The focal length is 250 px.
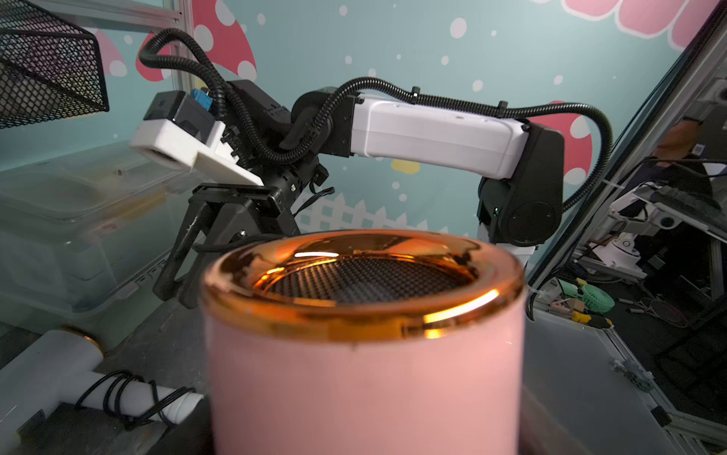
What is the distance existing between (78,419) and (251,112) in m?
0.44

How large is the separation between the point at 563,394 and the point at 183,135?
30.95 inches

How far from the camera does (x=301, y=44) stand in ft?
1.80

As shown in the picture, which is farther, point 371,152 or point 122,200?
point 122,200

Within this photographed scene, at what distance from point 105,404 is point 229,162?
0.35 m

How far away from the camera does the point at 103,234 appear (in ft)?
1.10

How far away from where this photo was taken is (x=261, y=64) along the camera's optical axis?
579mm

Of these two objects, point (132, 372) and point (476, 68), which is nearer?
point (132, 372)

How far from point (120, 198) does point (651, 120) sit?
95.5 cm

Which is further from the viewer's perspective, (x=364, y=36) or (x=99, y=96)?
(x=364, y=36)

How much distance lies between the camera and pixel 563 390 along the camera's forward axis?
0.56m

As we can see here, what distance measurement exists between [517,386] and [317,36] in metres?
0.64

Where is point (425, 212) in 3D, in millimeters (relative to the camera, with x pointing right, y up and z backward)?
(159, 20, -694)

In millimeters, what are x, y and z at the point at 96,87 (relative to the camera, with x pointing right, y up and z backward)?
(-329, 151, -308)

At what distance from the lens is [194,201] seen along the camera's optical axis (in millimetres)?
233

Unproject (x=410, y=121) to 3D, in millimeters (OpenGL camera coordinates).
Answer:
(45, 95, -261)

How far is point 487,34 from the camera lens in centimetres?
49.1

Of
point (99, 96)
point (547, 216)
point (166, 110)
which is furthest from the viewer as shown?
point (99, 96)

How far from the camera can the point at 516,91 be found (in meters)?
0.53

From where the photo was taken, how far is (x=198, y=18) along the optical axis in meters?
0.55

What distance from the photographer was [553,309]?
2.574 feet

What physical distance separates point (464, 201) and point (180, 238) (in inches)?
24.07

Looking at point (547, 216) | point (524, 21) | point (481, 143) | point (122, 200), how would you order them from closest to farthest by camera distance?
1. point (481, 143)
2. point (547, 216)
3. point (122, 200)
4. point (524, 21)
